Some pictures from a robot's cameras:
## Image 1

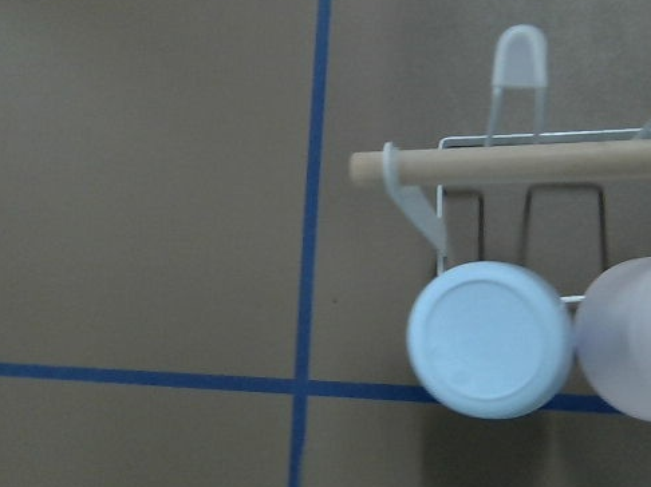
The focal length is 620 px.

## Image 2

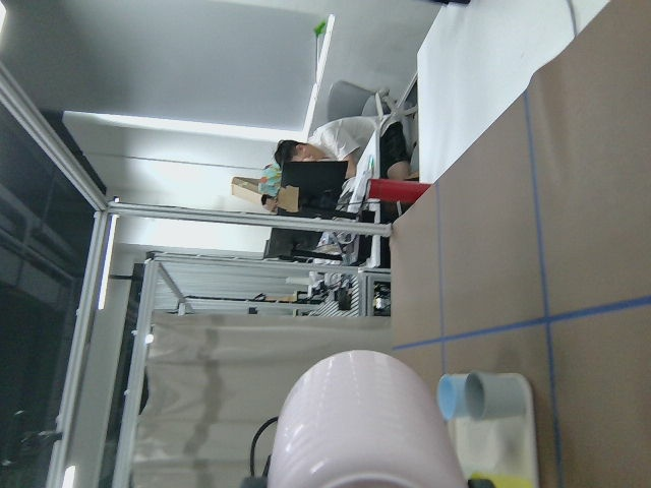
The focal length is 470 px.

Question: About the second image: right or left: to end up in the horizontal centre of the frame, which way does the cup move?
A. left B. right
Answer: A

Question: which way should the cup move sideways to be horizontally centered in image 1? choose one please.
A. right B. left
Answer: B

